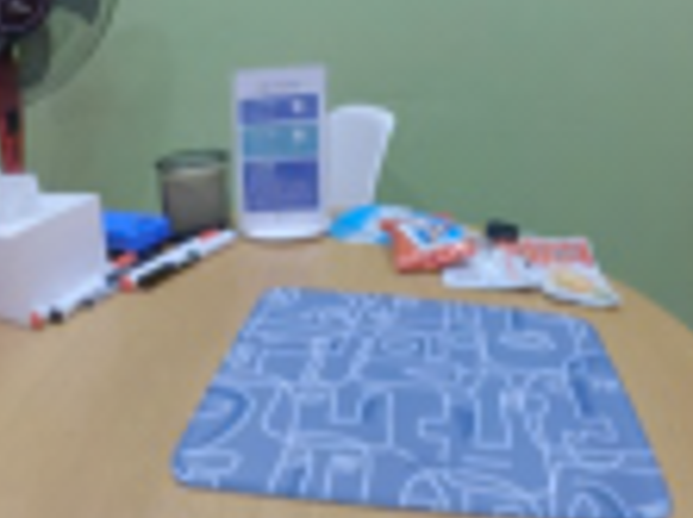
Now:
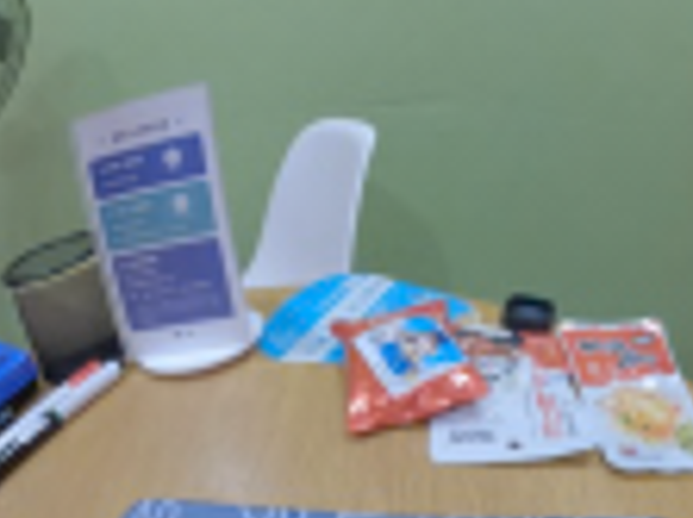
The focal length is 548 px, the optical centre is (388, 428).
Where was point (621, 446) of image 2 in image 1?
[555, 289]
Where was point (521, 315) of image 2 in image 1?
[497, 233]
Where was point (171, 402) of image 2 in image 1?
[276, 254]
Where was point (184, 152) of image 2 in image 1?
[304, 104]
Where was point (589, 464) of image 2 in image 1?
[536, 296]
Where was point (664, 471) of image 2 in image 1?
[581, 303]
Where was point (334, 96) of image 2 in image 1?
[355, 88]
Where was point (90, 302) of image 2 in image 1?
[213, 194]
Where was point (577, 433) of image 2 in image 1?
[528, 280]
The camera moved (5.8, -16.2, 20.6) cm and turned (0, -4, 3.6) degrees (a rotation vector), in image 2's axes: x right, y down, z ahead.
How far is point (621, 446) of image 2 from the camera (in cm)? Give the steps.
In image 1: (555, 289)
Lens distortion: too large to triangulate
Estimated depth ≈ 30.0 cm
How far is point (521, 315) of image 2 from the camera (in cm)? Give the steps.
In image 1: (497, 233)
Lens distortion: too large to triangulate
Estimated depth ≈ 40.1 cm
